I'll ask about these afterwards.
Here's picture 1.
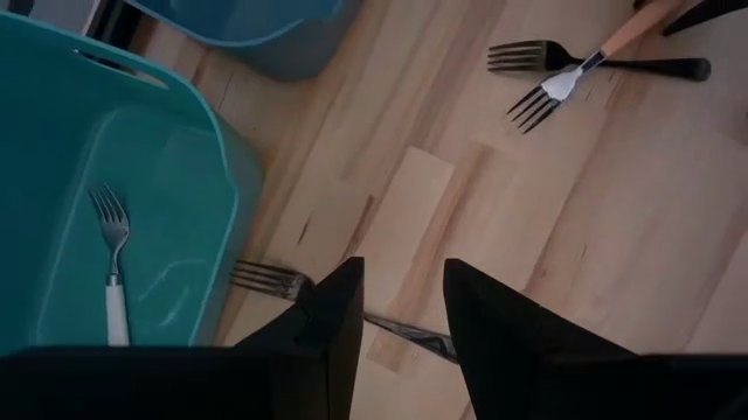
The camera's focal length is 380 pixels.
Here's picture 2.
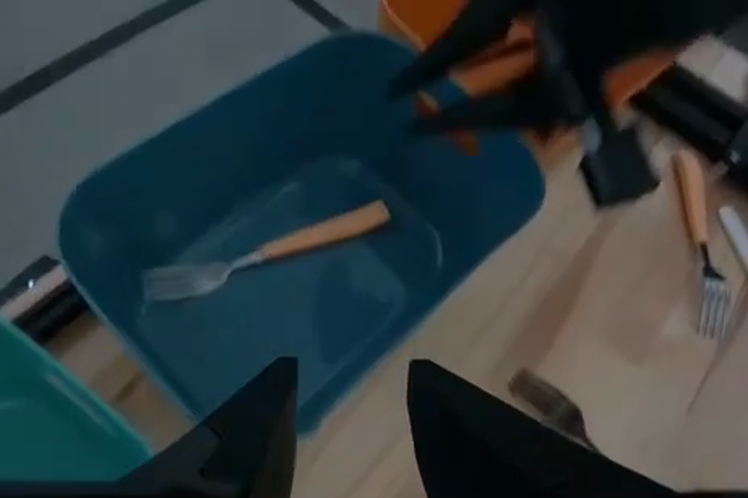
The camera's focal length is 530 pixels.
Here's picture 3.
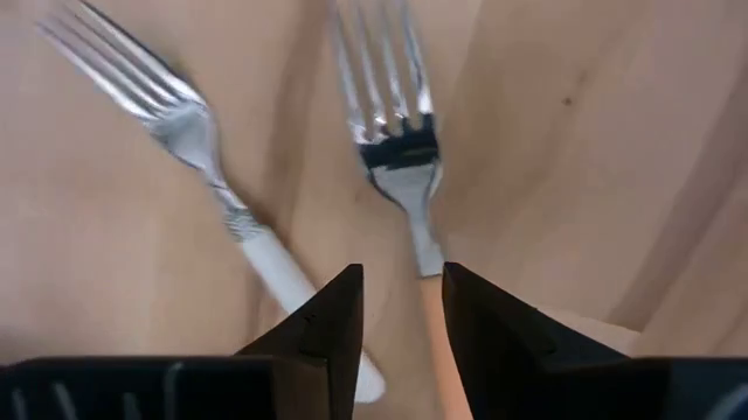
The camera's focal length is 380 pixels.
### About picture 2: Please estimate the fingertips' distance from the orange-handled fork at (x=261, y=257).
The orange-handled fork at (x=261, y=257) sits 30.3 centimetres from the gripper's fingertips.

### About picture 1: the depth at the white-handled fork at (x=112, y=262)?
The distance between the camera and the white-handled fork at (x=112, y=262) comes out to 31.2 centimetres.

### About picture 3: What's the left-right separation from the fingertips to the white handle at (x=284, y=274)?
With respect to the gripper tips, the lateral displacement of the white handle at (x=284, y=274) is 4.2 centimetres to the left.

